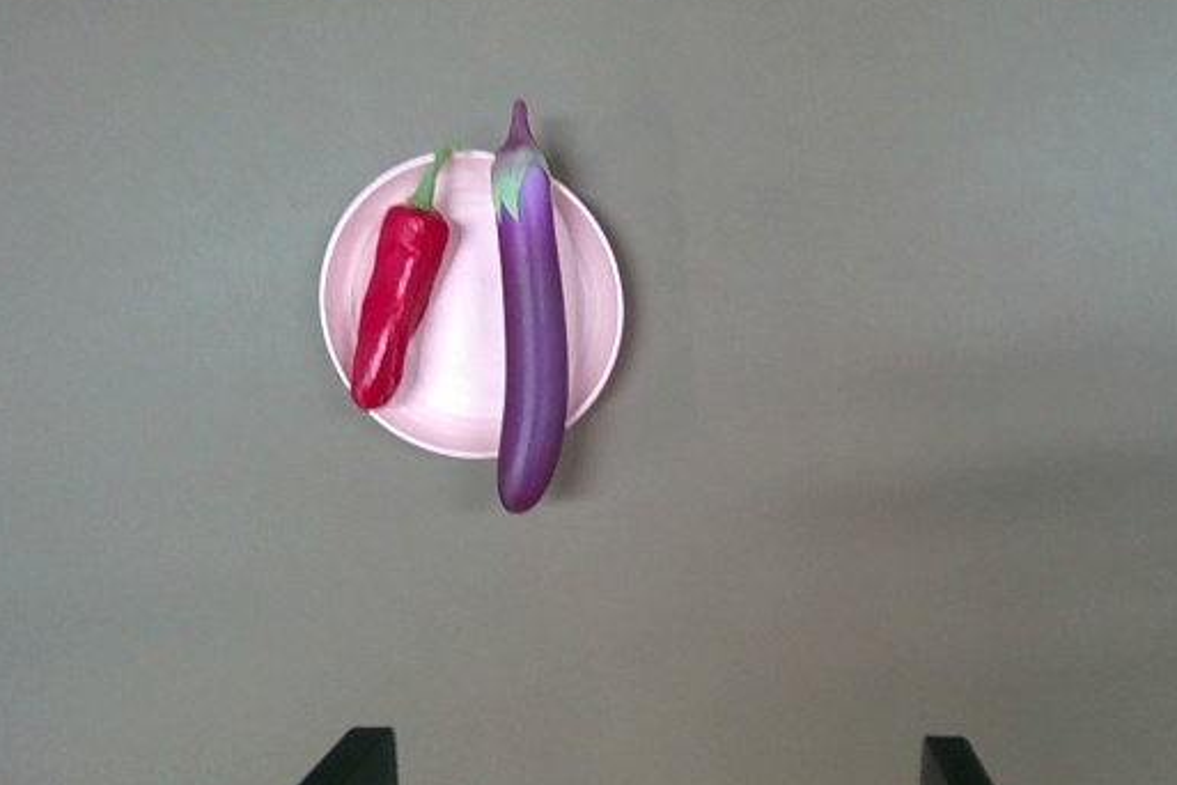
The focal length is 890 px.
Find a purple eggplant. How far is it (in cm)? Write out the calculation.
Position in the image: (538, 372)
Edge pixels: (526, 108), (535, 503)
Size in the image = sqrt((535 - 526)**2 + (503 - 108)**2) = 395 px
Real size ~ 24.2 cm
Distance from the camera = focal length * real size / size in the image = 890 * 24.2 / 395 = 54.5 cm
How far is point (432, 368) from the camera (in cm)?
60.4
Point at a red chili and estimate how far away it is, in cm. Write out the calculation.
Position in the image: (416, 230)
Edge pixels: (366, 409), (436, 155)
Size in the image = sqrt((436 - 366)**2 + (409 - 155)**2) = 263 px
Real size ~ 16.7 cm
Distance from the camera = focal length * real size / size in the image = 890 * 16.7 / 263 = 56.5 cm
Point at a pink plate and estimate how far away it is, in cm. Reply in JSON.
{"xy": [446, 409], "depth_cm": 60.7}
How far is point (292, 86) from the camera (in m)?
0.575
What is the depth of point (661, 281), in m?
0.604
